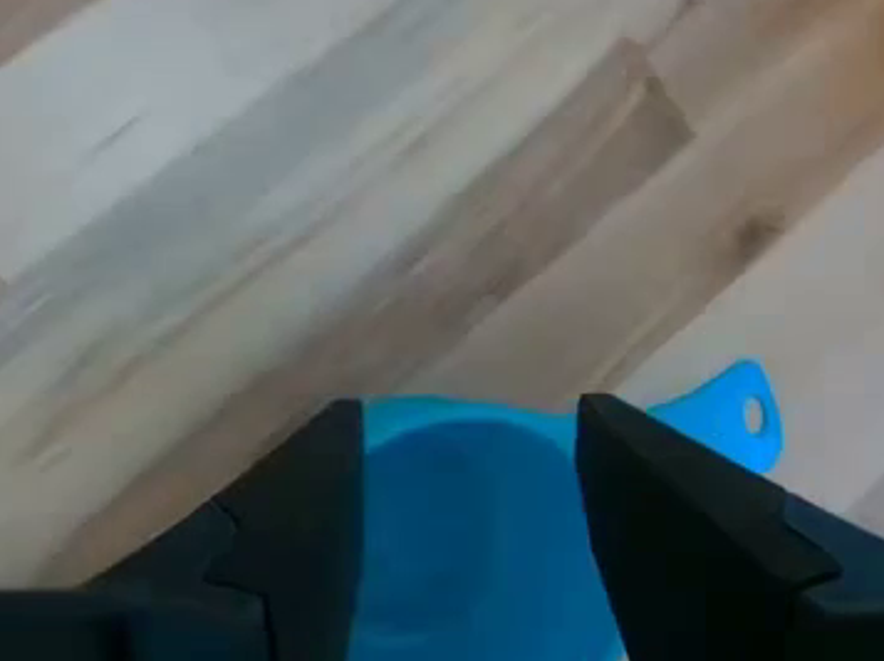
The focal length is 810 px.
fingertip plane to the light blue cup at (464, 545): 8 centimetres.
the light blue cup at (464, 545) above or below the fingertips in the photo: Below.
